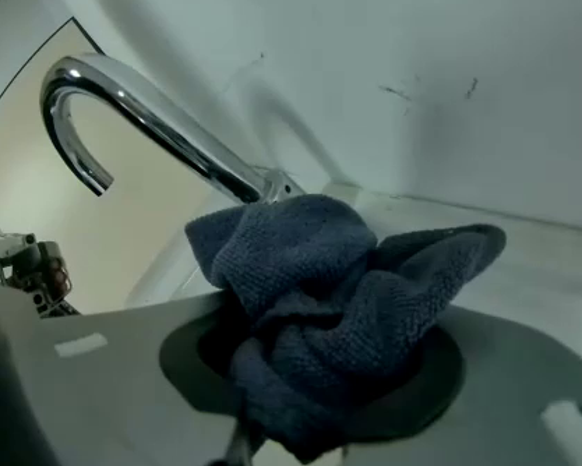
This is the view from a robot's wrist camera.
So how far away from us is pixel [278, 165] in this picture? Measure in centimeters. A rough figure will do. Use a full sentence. The range from the camera to pixel [278, 165] is 27 cm.
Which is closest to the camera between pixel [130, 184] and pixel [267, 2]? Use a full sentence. In this photo, of pixel [130, 184] and pixel [267, 2], the one closer to the camera is pixel [267, 2].
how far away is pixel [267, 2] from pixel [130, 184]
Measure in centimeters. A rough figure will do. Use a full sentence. The distance of pixel [130, 184] from pixel [267, 2] is about 88 cm.
